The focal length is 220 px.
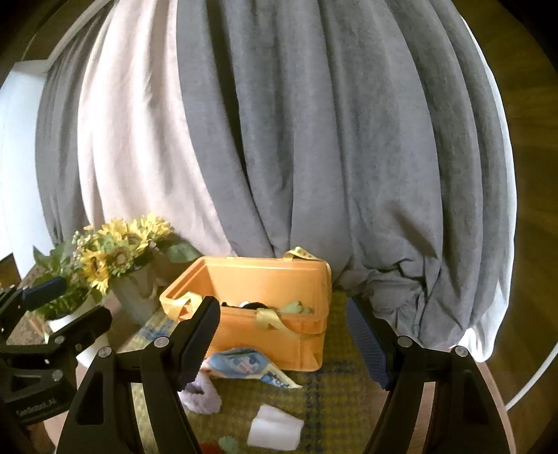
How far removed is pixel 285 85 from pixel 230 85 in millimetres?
113

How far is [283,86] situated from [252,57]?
0.295 ft

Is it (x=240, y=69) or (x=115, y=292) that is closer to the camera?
(x=240, y=69)

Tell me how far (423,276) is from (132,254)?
59.9 centimetres

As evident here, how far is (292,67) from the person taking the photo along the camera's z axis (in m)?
0.30

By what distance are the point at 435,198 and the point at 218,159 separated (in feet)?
1.33

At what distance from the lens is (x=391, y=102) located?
0.26 metres

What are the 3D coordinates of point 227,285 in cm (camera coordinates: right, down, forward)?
(-12.6, 10.7, 48.8)

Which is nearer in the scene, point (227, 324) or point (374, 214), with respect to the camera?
point (227, 324)

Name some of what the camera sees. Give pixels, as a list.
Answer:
- white foam block [276,431]

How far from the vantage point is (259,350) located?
33.7 cm

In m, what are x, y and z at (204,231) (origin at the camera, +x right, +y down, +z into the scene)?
(-0.200, -0.023, 0.533)

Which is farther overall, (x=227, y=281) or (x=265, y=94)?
(x=227, y=281)

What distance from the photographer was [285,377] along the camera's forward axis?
303 millimetres

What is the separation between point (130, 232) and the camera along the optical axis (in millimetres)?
390

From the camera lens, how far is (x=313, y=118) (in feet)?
1.07

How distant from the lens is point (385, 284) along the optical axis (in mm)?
443

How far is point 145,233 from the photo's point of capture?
403mm
